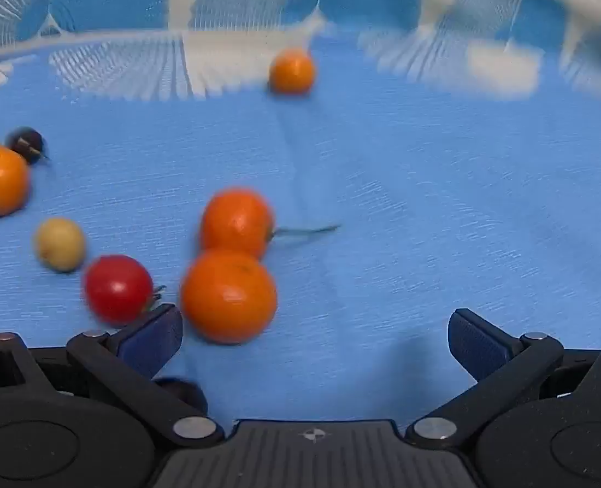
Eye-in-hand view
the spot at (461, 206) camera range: 23.2 centimeters
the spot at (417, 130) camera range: 28.9 centimeters
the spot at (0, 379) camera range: 7.0 centimeters
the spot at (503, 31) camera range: 48.0 centimeters
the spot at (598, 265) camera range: 20.5 centimeters
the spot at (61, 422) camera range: 5.5 centimeters
